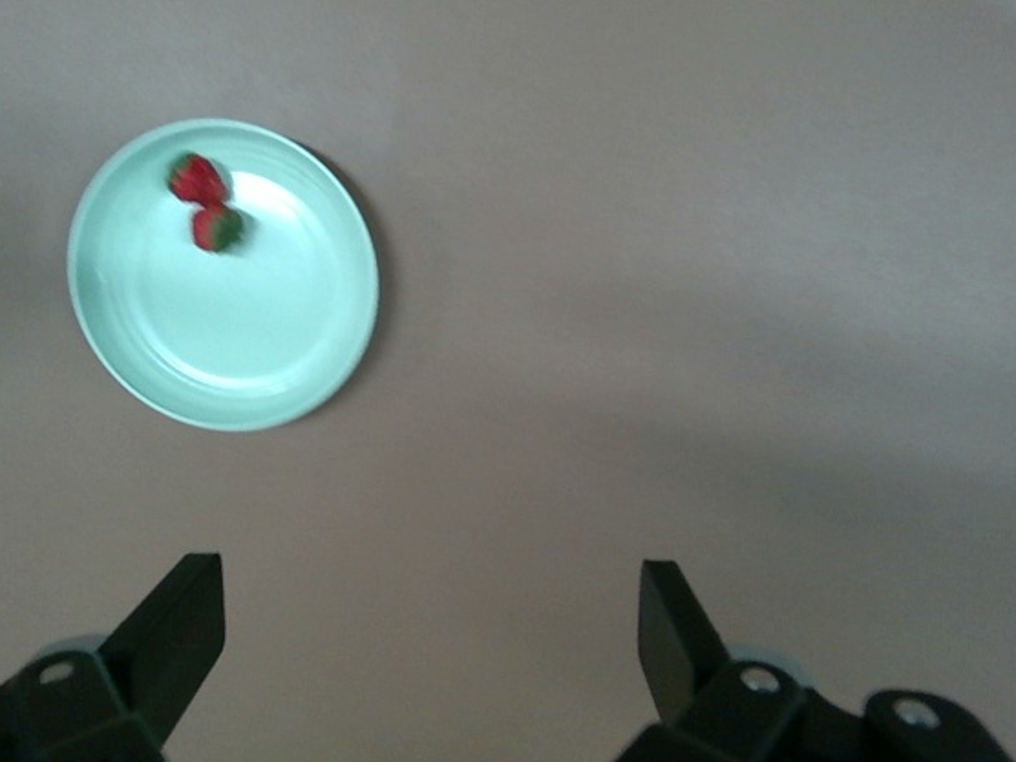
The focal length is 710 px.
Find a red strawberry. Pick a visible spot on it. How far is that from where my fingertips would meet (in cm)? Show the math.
Where the fingertips would meet: pixel (432, 599), depth ≈ 16.4 cm
Red strawberry: pixel (192, 178), depth ≈ 43.4 cm
Forward = object depth - fingertip depth = 43.4 - 16.4 = 27.0 cm
Right of the fingertips ≈ -16.5 cm
Down from the fingertips ≈ -15.7 cm
Straight-line distance = √(forward² + right² + down²) = √(27.0² + (-16.5)² + (-15.7)²) = 35.3 cm
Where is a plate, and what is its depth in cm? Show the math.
Pixel: (242, 337)
Edges: (68, 275), (377, 275)
Size in the image = 377 - 68 = 309 px
Actual size ≈ 19.9 cm
Depth = focal length · actual size / size in the image = 710 · 19.9 / 309 = 45.7 cm
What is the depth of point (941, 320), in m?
0.468
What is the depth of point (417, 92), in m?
0.451
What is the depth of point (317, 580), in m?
0.511
